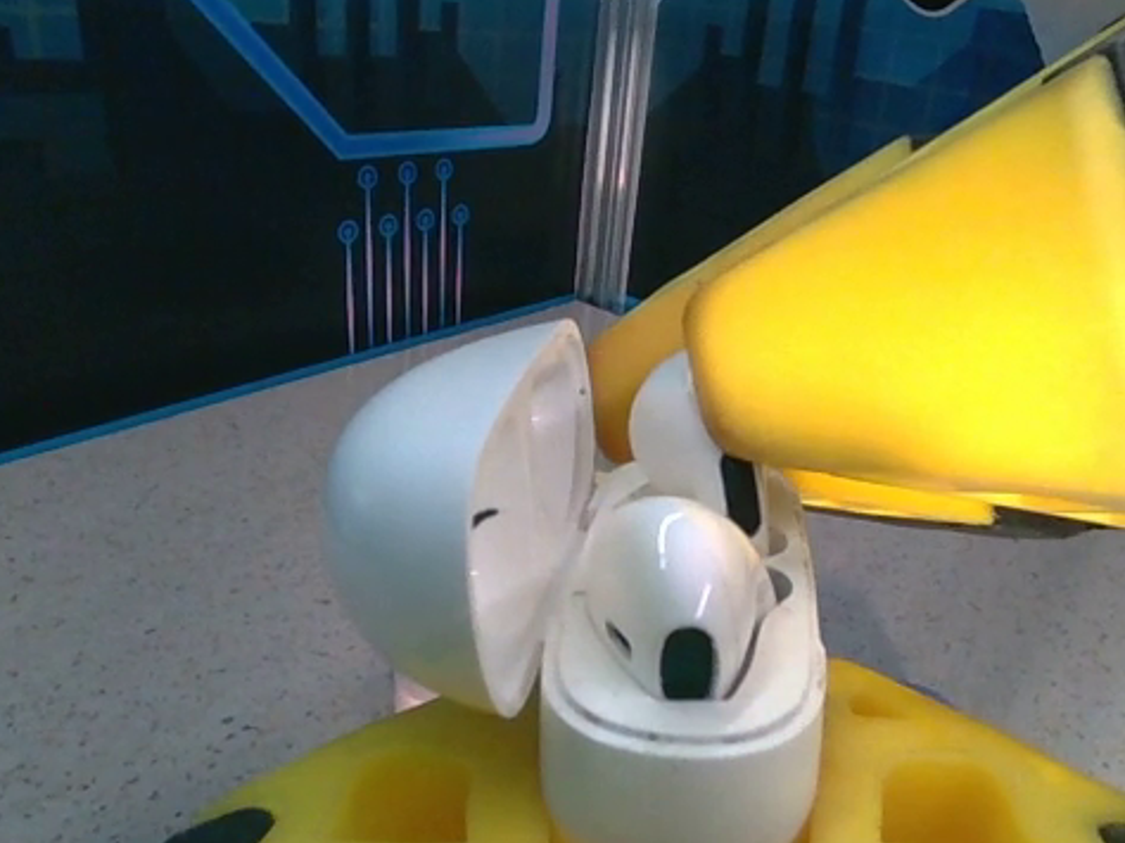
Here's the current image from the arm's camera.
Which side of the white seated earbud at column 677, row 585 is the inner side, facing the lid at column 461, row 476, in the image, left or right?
left
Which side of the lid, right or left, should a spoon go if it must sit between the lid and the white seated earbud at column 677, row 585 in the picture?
right
